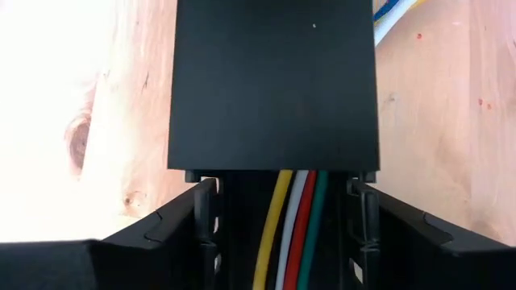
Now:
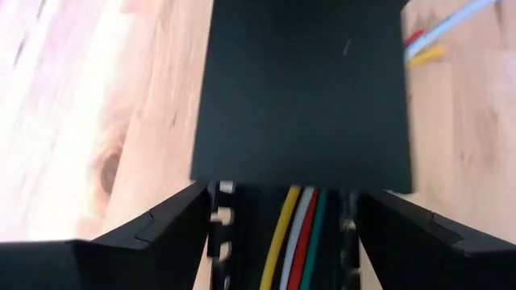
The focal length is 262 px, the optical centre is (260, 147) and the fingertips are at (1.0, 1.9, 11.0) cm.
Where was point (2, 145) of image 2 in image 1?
out of view
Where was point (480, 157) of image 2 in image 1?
[501, 102]
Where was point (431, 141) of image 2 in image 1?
[444, 87]
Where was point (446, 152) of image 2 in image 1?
[461, 99]
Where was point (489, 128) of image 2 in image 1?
[513, 67]
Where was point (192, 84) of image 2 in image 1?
[164, 38]
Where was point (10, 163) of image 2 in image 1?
out of view
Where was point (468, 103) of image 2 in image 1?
[489, 40]
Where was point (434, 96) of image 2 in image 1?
[447, 34]
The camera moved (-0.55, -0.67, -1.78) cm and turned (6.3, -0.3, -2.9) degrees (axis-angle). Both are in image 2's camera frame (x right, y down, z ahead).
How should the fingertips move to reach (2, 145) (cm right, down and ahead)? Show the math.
Same point in image 1: out of view, so can't triangulate
Depth by eye ≈ 17.1 cm
Right of the camera ≈ -17.1 cm
Down from the camera ≈ -0.1 cm
From the fingertips = (right, down, depth) - fingertips = (-17.1, -0.1, 17.1) - (1.0, 1.9, 11.0) = (-18.1, -2.0, 6.1) cm
Between the fingers? no
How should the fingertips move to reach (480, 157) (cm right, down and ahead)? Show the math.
Same point in image 1: (501, 102)
Lens distortion: small
Without the rotation = (501, 102) rotated by (-6.3, 0.3, 2.9) degrees = (502, 143)
Shift in x = 502 - 480 = 22 px
Pixels from centre = 502 - 260 = 242 px
Depth = (focal length × move right - pixels from centre × move ahead) / shift = (262 × (-0.55) - 242 × (-1.78)) / 22 = (-144.1 - (-430.76)) / 22 = 286.66 / 22 = 13.0 cm
Right of the camera ≈ 11.1 cm
Down from the camera ≈ 0.5 cm
From the fingertips = (right, down, depth) - fingertips = (11.1, 0.5, 13.0) - (1.0, 1.9, 11.0) = (10.1, -1.4, 2.0) cm
Between the fingers? no
